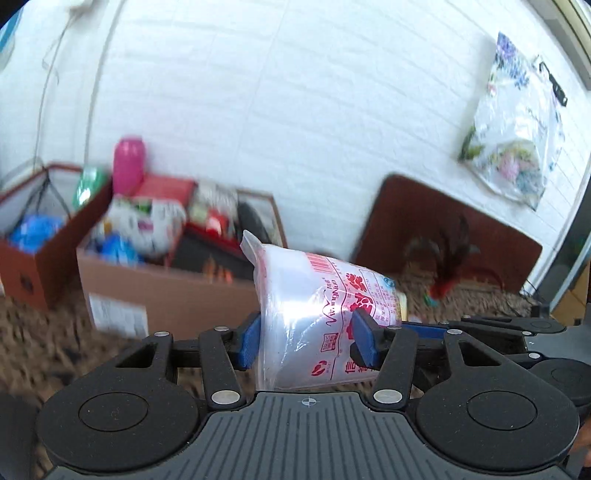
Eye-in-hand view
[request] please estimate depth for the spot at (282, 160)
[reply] Close to 52.3 centimeters.
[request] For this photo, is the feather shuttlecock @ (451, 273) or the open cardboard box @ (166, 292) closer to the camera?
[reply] Looks like the open cardboard box.
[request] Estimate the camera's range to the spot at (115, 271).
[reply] Estimated at 24.2 centimeters.
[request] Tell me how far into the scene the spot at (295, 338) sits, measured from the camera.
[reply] Depth: 13.1 centimeters.
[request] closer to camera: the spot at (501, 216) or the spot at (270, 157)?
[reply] The spot at (270, 157) is closer to the camera.
